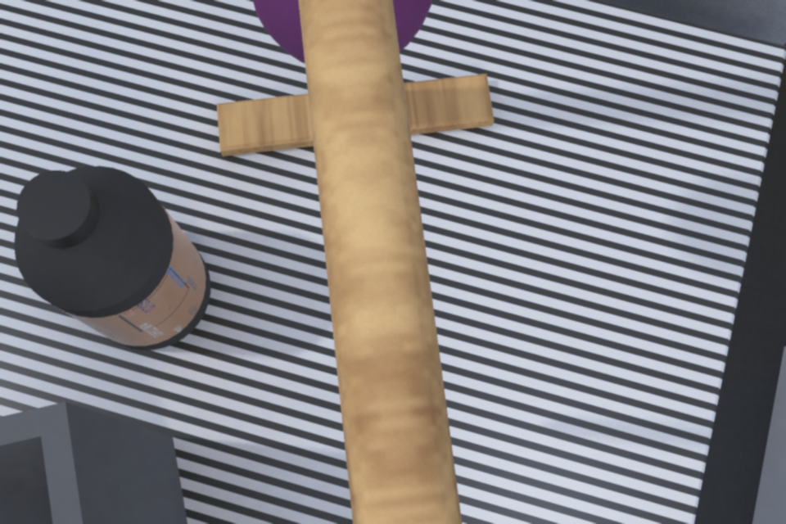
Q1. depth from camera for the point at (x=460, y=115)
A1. Approximately 54cm

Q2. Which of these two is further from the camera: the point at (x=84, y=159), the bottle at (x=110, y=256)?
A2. The point at (x=84, y=159)

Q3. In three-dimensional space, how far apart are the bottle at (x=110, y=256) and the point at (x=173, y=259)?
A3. Approximately 4cm

